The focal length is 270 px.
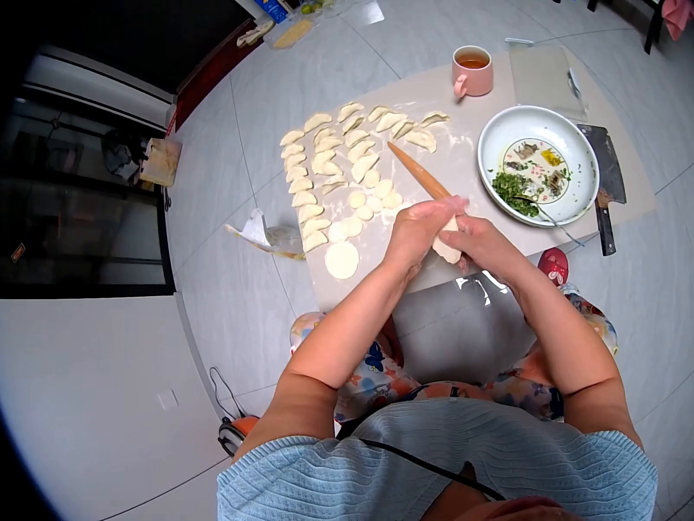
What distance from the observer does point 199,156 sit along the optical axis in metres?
1.390

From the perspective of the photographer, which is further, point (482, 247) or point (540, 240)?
point (540, 240)

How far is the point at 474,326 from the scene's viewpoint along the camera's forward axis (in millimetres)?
744

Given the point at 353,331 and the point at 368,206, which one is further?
the point at 368,206

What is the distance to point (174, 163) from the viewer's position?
59.93 inches

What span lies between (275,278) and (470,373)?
2.643 ft

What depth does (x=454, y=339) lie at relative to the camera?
779mm

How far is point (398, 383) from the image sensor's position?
486mm

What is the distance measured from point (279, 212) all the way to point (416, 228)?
0.850 metres

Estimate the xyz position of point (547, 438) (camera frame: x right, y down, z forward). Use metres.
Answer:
(0.205, 0.191, 0.176)

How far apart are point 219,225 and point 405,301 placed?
97.3 cm

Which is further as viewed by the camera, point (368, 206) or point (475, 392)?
point (368, 206)

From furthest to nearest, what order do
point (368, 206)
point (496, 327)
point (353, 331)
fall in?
1. point (496, 327)
2. point (368, 206)
3. point (353, 331)

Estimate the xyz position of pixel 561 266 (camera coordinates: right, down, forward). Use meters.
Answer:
(0.634, 0.012, 0.611)

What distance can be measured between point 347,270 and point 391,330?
0.347 m

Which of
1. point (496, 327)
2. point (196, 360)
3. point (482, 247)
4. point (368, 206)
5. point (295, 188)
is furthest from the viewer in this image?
point (196, 360)

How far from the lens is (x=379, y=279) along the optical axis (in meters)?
0.345

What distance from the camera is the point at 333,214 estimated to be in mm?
582

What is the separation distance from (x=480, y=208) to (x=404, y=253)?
0.235m

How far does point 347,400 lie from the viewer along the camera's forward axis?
42.9 cm

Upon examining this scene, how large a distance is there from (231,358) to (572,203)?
145.1cm

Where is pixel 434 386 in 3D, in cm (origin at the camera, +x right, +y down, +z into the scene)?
(15.7, 23.4, 43.9)

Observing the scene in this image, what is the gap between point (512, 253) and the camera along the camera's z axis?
0.906ft
